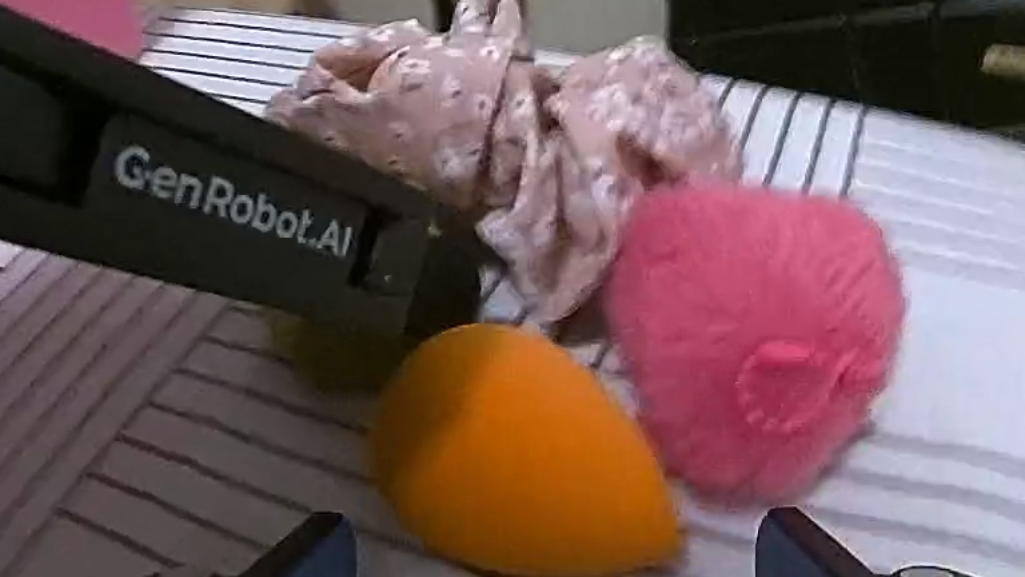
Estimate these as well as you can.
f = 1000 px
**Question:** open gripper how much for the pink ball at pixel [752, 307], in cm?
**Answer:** Something like 5.0 centimetres.

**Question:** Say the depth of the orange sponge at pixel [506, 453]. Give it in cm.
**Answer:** It's roughly 14.5 centimetres from the lens.

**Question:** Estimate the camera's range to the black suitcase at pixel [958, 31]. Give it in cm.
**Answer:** 66.9 centimetres.

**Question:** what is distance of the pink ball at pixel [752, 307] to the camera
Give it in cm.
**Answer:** Approximately 16.3 centimetres.

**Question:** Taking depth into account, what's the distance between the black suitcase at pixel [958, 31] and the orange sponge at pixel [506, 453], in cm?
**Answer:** The distance is about 64.6 centimetres.

